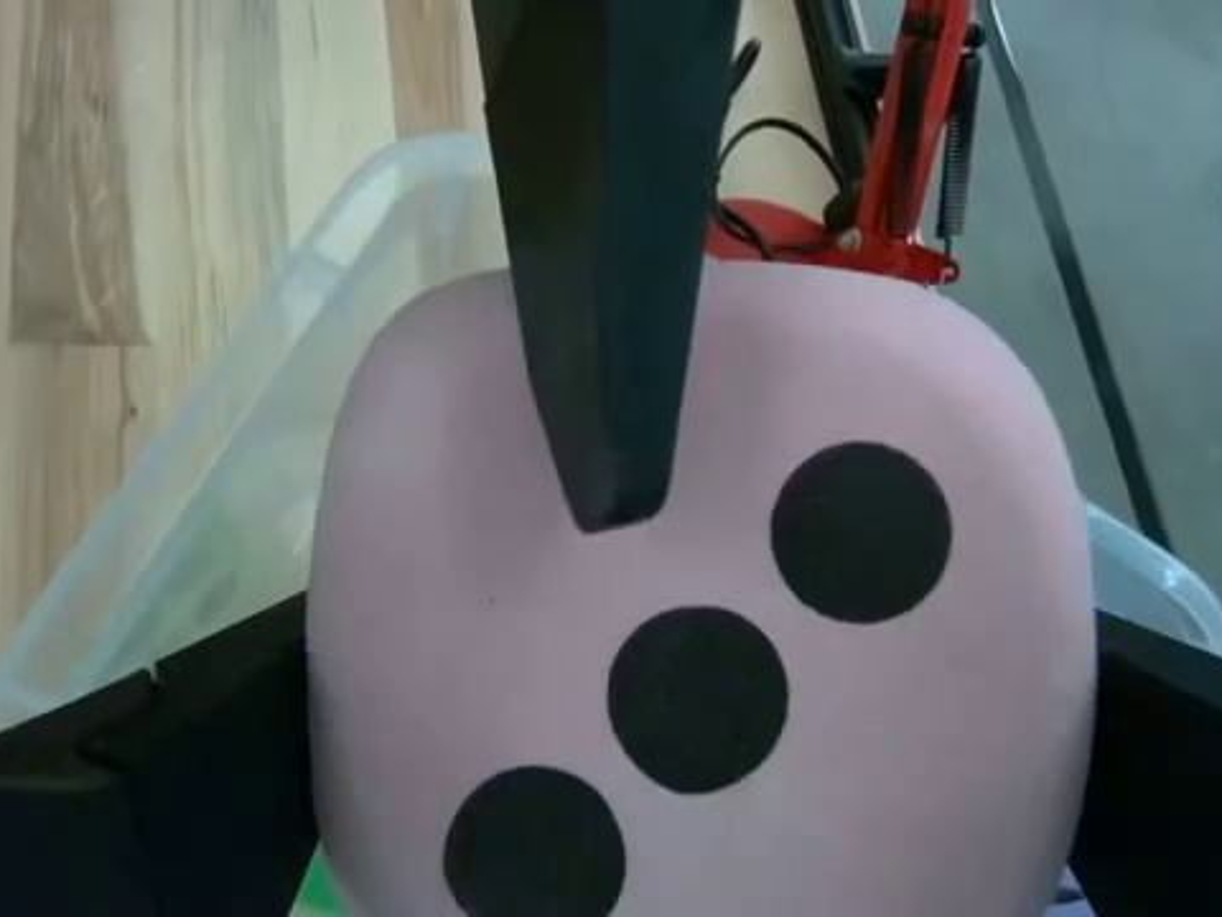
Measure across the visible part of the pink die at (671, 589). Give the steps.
True span ≈ 7.0 cm
Edge pixels: (311, 589), (1088, 589)
Span in pixels = 1088 - 311 = 777 px
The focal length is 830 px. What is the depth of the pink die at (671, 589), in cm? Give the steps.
Distance = focal length · true span / span in pixels = 830 · 7.0 / 777 = 7.5 cm
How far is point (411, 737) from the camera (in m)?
0.073
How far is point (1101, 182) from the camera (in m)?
2.059
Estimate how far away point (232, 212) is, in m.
0.315
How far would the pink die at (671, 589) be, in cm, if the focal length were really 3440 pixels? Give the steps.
Distance = focal length · true span / span in pixels = 3440 · 7.0 / 777 = 31.0 cm
